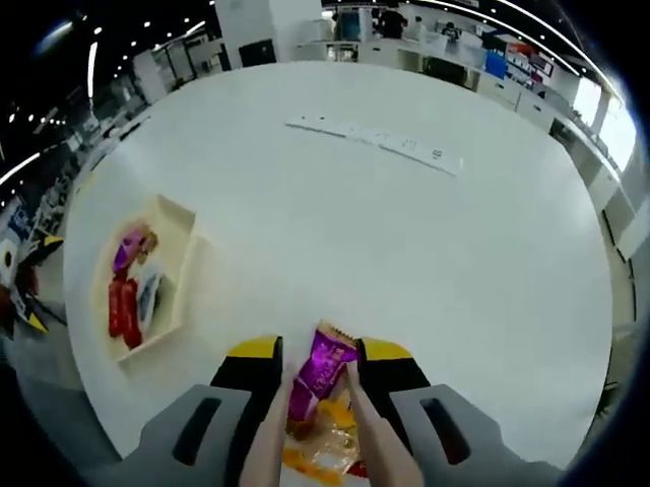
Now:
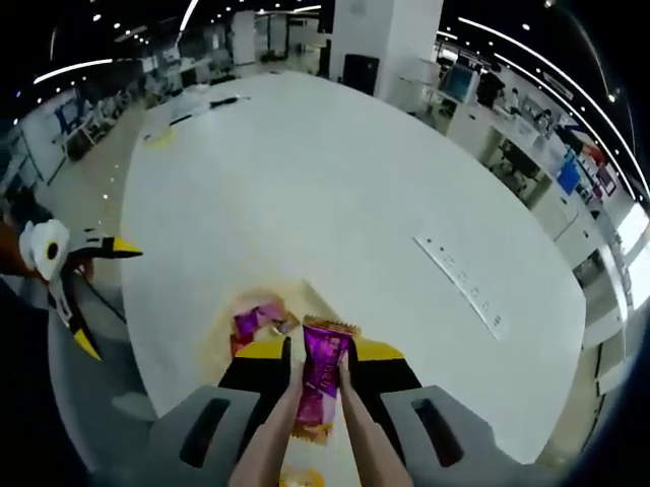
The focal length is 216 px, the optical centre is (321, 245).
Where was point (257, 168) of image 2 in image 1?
[147, 154]
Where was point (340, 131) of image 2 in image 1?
[220, 96]
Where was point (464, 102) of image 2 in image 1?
[362, 40]
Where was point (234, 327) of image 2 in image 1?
[114, 271]
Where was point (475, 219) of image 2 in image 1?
[370, 92]
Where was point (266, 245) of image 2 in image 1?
[145, 196]
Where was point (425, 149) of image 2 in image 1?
[306, 72]
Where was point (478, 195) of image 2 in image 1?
[373, 79]
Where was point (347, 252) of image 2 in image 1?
[211, 162]
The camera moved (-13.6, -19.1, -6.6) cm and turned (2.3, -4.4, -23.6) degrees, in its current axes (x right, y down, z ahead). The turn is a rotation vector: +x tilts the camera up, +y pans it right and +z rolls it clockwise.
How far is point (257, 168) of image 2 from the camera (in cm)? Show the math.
In image 1: (147, 154)
Lens distortion: too large to triangulate
Depth by eye ≈ 50.2 cm
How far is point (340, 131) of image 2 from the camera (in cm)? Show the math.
In image 1: (220, 96)
Lens distortion: too large to triangulate
Depth by eye ≈ 64.6 cm
